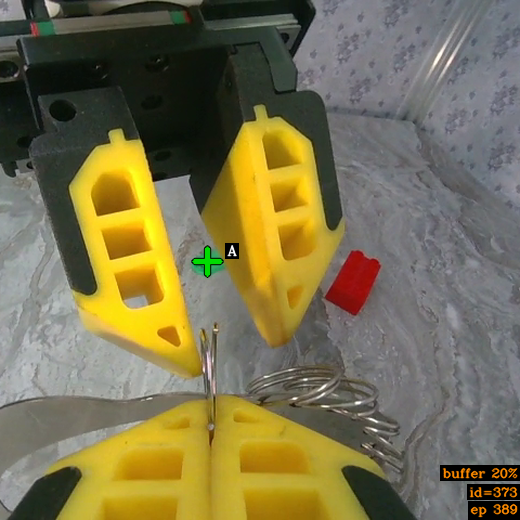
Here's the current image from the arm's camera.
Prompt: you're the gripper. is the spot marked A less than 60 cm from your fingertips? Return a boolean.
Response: True

